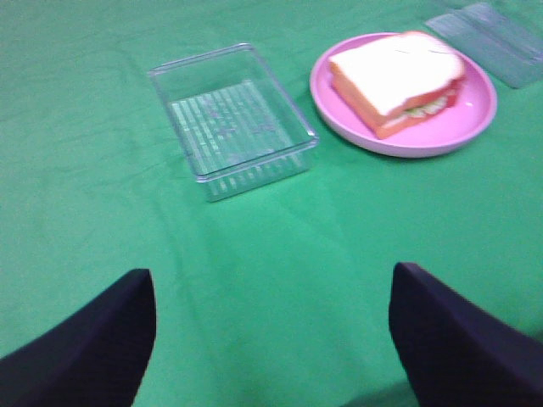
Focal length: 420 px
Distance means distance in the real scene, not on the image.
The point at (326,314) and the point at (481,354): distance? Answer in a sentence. Measured point to point, the point at (326,314) and the point at (481,354) are 30.0 centimetres apart.
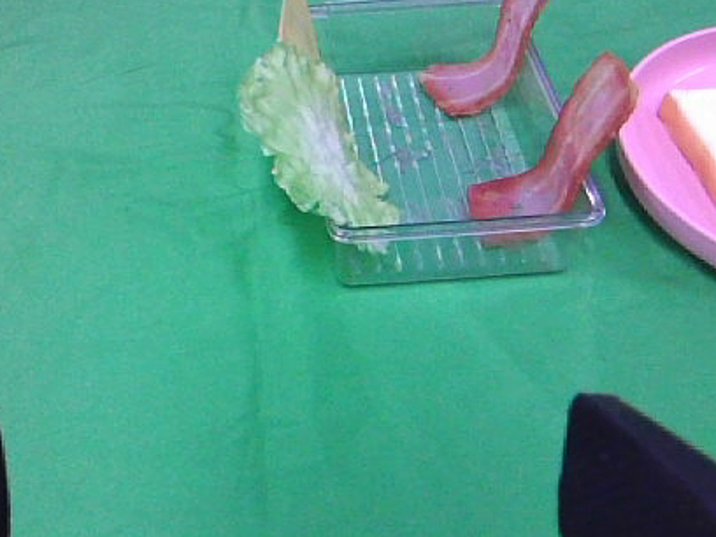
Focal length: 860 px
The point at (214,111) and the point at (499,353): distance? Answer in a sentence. Measured point to point, the point at (214,111) and the point at (499,353) are 23.4 centimetres apart.
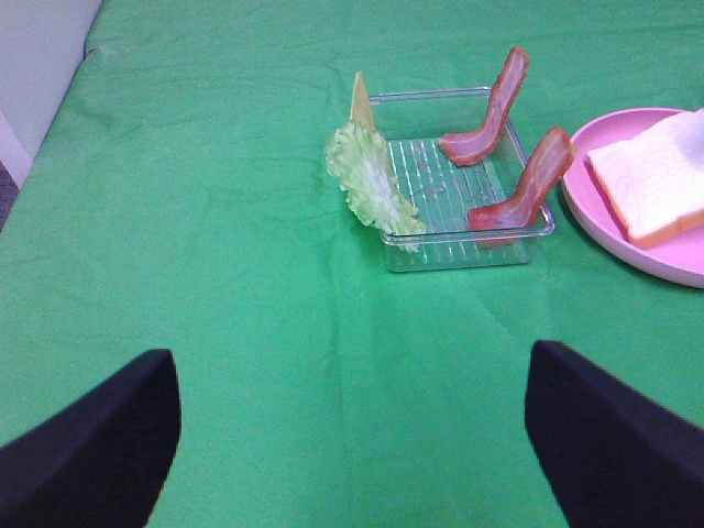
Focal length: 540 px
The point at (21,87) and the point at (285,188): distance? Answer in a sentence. Measured point to point, the point at (21,87) and the point at (285,188) are 28.5 centimetres apart.
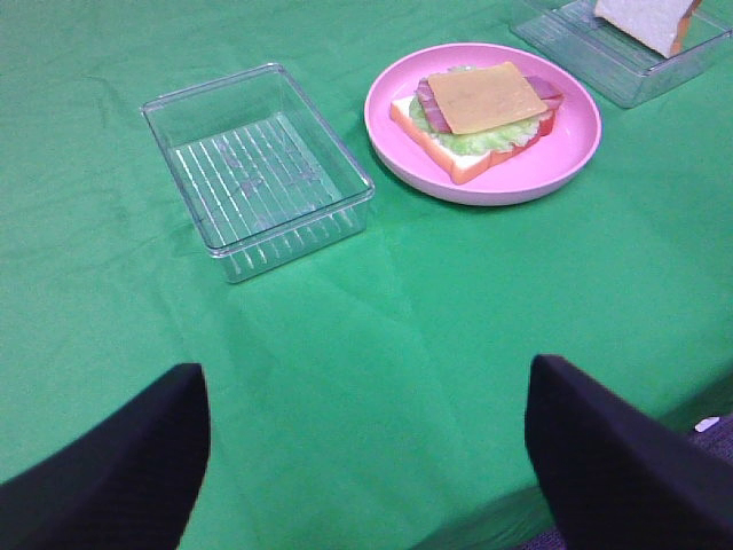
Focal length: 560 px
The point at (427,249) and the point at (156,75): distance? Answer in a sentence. Measured point to point, the point at (427,249) and the point at (156,75) are 36.0 centimetres apart.
